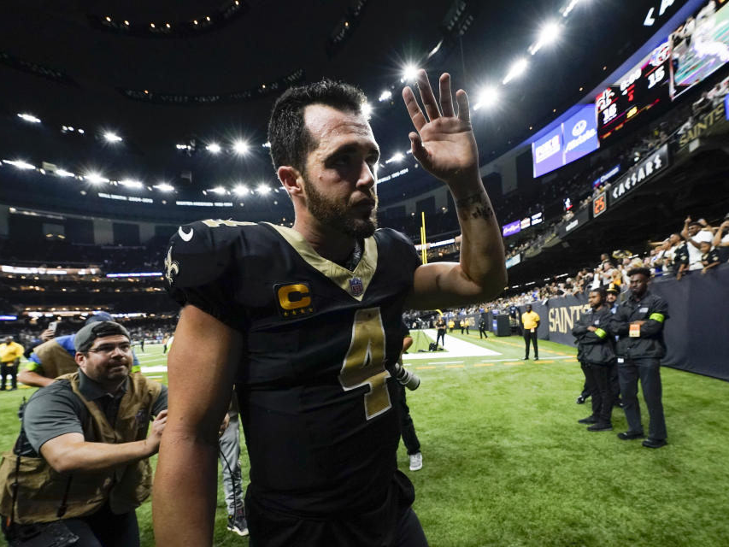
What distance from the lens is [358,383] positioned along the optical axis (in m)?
1.16

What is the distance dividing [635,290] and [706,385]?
13.4 ft

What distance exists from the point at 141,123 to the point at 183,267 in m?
32.2

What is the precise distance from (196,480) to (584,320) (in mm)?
6981

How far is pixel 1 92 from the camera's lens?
22.3 meters

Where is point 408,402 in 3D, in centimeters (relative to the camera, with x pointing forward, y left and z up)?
(809, -101, -297)

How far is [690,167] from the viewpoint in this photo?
46.9 feet

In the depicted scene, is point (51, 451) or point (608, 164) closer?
point (51, 451)

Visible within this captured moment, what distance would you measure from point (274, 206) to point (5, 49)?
44.0 m

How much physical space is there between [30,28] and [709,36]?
31.0 m

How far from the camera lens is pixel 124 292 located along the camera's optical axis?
61.0 meters

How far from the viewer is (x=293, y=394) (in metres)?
1.06

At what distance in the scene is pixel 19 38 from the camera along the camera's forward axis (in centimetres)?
1783

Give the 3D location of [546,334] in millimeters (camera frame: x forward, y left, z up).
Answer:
(19036, -9944, -3330)

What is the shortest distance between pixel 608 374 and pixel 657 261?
8699 millimetres

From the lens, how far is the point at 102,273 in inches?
2282

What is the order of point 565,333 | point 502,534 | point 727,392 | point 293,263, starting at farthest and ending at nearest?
point 565,333
point 727,392
point 502,534
point 293,263

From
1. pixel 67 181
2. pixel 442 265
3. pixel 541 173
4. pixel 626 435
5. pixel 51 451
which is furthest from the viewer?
pixel 67 181

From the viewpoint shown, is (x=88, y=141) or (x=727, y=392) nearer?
(x=727, y=392)

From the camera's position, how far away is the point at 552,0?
1824 centimetres

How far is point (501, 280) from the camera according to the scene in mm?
1443

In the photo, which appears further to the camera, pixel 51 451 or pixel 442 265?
pixel 51 451

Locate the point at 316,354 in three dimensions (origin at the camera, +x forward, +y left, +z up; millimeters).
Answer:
(1067, 145, -245)
